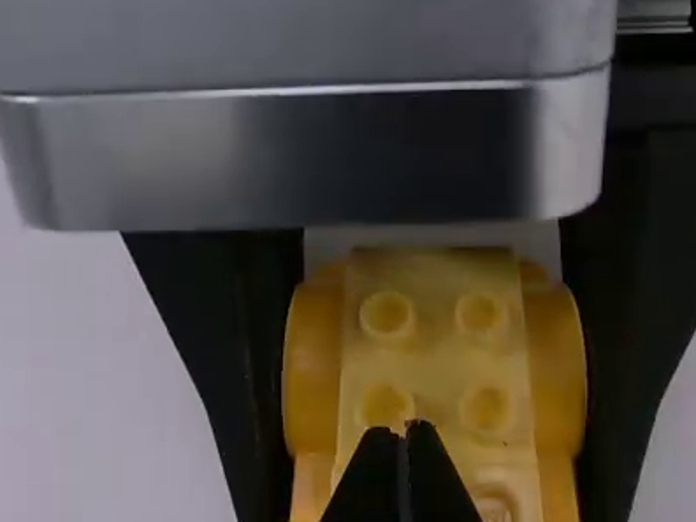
How far is the studded yellow plastic car at (433,369) laterally from where the fingertips are, in inches?
Right: 0.2 inches.
How far is the studded yellow plastic car at (433,369) beyond where the jaws currently end, along the gripper axis, in inches?
Approx. 0.5 inches.
